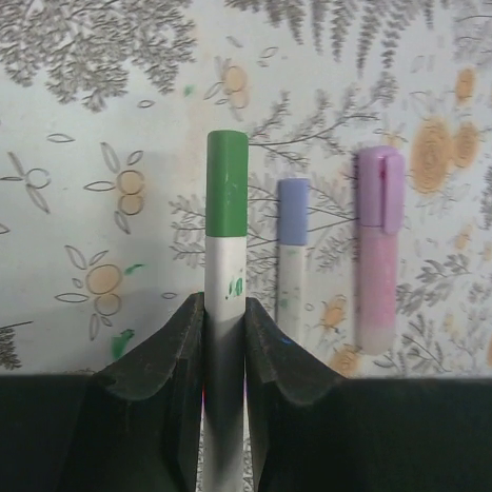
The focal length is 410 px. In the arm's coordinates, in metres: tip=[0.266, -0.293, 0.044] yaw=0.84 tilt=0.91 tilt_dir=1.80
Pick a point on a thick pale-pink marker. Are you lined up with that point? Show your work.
Thick pale-pink marker: at (379, 163)
Going straight down, the gripper lands at: (184, 290)
Gap right in the image ≈ 0.103 m
Gap up in the image ≈ 0.055 m
Image right, in the arm's axes = (cos(yaw), sin(yaw)) = (cos(0.84), sin(0.84)) = (0.667, 0.745)
Image up, in the arm's axes = (-sin(yaw), cos(yaw)) = (-0.745, 0.667)
Move = gap right × image right + gap up × image up = 0.103 × (0.667, 0.745) + 0.055 × (-0.745, 0.667) = (0.028, 0.113) m
New position = tip + move = (0.266, -0.293) + (0.028, 0.113) = (0.294, -0.180) m
Distance to move = √(0.028² + 0.113²) = 0.116 m
Lined up (within 0.02 m)? 0.116 ≥ 0.02, so no
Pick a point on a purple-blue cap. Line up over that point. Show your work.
Purple-blue cap: at (293, 190)
Going straight down, the gripper lands at: (184, 290)
Gap right in the image ≈ 0.052 m
Gap up in the image ≈ 0.041 m
Image right, in the arm's axes = (cos(yaw), sin(yaw)) = (cos(0.84), sin(0.84)) = (0.667, 0.745)
Image up, in the arm's axes = (-sin(yaw), cos(yaw)) = (-0.745, 0.667)
Move = gap right × image right + gap up × image up = 0.052 × (0.667, 0.745) + 0.041 × (-0.745, 0.667) = (0.004, 0.066) m
New position = tip + move = (0.266, -0.293) + (0.004, 0.066) = (0.270, -0.227) m
Distance to move = √(0.004² + 0.066²) = 0.066 m
Lined up already (within 0.02 m)? 0.066 ≥ 0.02, so no
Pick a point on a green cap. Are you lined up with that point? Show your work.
Green cap: at (228, 144)
Going straight down, the gripper lands at: (184, 290)
Gap right in the image ≈ -0.014 m (as if seen from straight overhead; perspective puts the point's pixel right of the landing spot)
Gap up in the image ≈ 0.055 m
Image right, in the arm's axes = (cos(yaw), sin(yaw)) = (cos(0.84), sin(0.84)) = (0.667, 0.745)
Image up, in the arm's axes = (-sin(yaw), cos(yaw)) = (-0.745, 0.667)
Move = gap right × image right + gap up × image up = -0.014 × (0.667, 0.745) + 0.055 × (-0.745, 0.667) = (-0.050, 0.026) m
New position = tip + move = (0.266, -0.293) + (-0.050, 0.026) = (0.216, -0.267) m
Distance to move = √((-0.050)² + 0.026²) = 0.056 m
Lined up (within 0.02 m)? 0.056 ≥ 0.02, so no
